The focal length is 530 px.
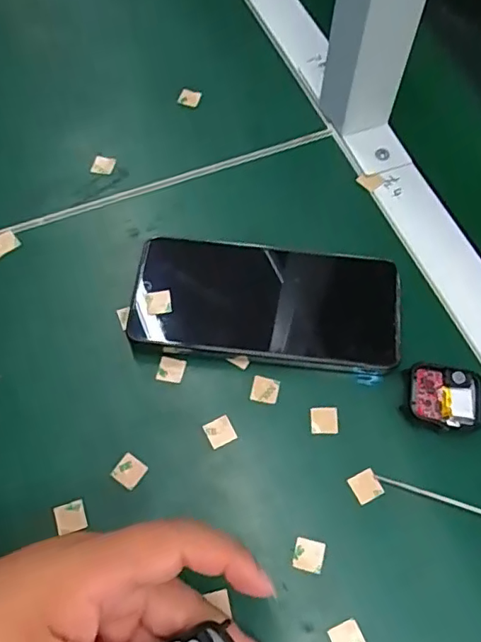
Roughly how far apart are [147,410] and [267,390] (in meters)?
0.07

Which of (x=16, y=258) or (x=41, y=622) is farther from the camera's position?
(x=16, y=258)

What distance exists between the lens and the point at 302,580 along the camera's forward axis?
266 millimetres

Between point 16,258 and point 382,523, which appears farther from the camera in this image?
point 16,258

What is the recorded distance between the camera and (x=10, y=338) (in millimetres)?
337

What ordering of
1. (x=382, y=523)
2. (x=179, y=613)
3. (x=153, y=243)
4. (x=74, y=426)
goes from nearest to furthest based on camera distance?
(x=179, y=613) → (x=382, y=523) → (x=74, y=426) → (x=153, y=243)

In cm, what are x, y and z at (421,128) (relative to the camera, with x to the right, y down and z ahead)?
(35.6, -37.7, 106.9)

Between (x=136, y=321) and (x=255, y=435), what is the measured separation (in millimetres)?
99

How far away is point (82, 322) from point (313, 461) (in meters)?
0.17

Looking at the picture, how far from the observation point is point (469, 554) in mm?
267

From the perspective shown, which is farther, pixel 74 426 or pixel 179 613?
pixel 74 426

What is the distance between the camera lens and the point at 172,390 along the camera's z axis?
1.044 ft

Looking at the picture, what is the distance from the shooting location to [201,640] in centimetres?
22.0

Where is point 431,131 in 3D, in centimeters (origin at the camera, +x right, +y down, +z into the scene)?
(36.9, -36.4, 104.6)

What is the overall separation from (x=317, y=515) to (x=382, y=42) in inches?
11.41

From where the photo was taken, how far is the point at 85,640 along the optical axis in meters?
0.20

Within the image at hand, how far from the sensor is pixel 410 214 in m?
0.38

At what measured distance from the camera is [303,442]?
30.1 centimetres

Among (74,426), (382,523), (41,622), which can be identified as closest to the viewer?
(41,622)

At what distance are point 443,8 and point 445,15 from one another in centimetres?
1.8

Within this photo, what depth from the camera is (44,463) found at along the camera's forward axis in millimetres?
296

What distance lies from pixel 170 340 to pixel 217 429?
2.32 inches

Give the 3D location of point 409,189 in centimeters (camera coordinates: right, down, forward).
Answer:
(12.1, -9.4, 38.5)
